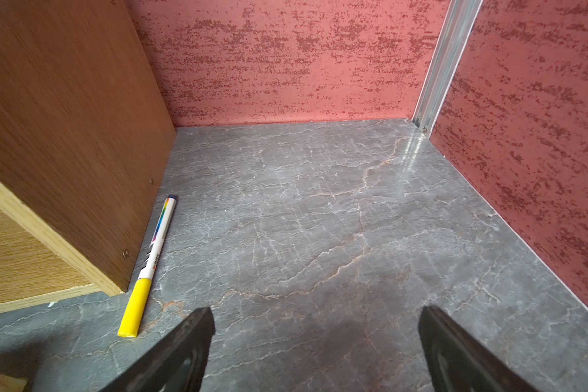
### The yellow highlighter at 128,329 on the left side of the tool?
Yep

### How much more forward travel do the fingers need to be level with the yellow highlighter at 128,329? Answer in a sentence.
The along-axis distance from the fingertips to the yellow highlighter at 128,329 works out to 4.0 cm.

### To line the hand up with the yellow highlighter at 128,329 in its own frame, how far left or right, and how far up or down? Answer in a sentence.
To center the yellow highlighter at 128,329 on the tool axis, the gripper moves 13.6 cm left and 6.7 cm down.

